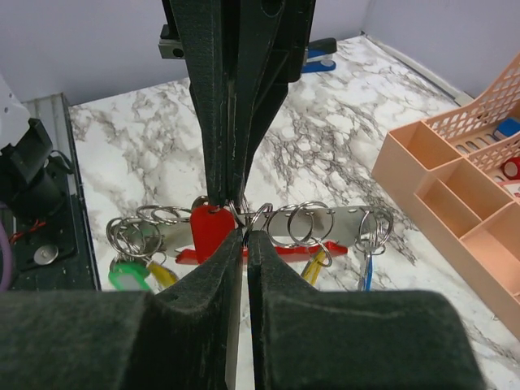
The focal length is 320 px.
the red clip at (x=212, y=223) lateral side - left
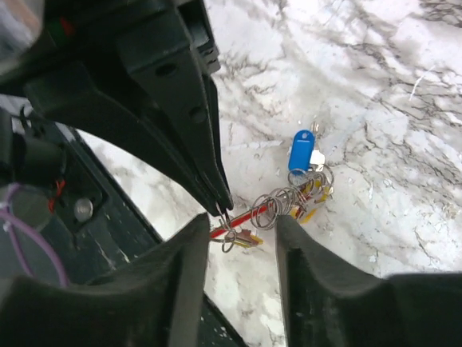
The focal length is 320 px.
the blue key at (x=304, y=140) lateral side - right
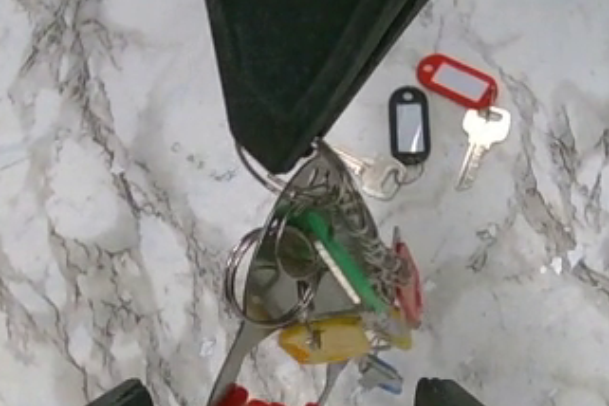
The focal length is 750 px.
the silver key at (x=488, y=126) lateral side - right
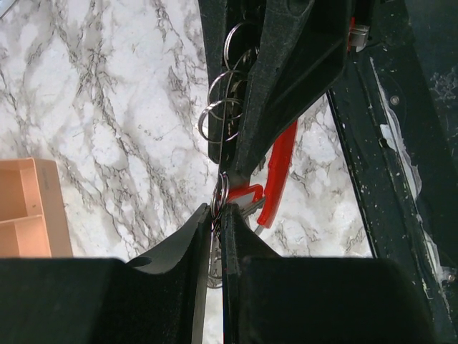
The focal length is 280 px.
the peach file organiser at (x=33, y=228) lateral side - left
